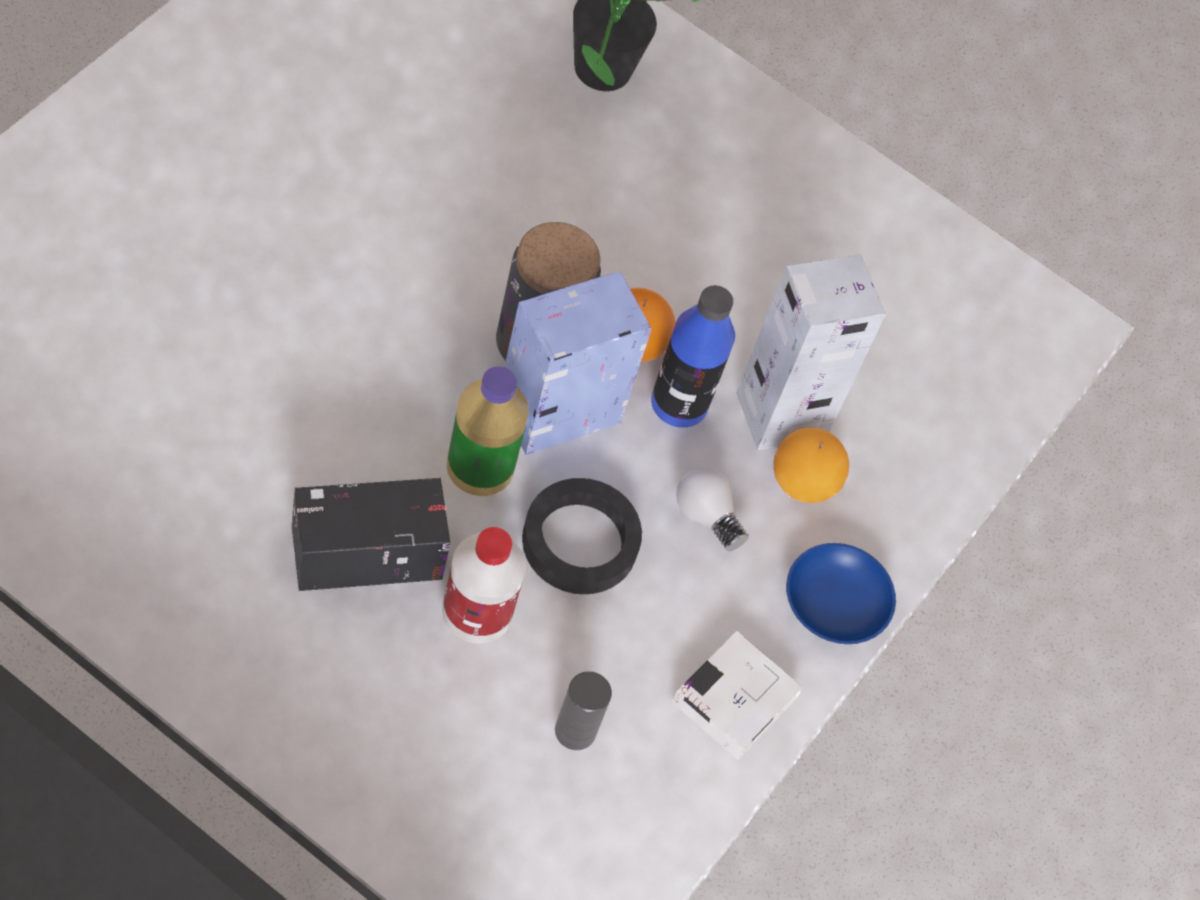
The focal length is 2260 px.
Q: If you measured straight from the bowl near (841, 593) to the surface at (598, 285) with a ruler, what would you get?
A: 0.36 m.
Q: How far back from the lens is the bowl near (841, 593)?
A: 2.06 m.
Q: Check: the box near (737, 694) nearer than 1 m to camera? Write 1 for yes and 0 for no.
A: 0
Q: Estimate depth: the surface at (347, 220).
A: 2.19 m.
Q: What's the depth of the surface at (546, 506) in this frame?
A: 2.04 m.
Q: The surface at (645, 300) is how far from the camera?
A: 2.10 m.
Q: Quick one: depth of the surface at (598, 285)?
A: 1.99 m.
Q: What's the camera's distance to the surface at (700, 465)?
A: 2.11 m.
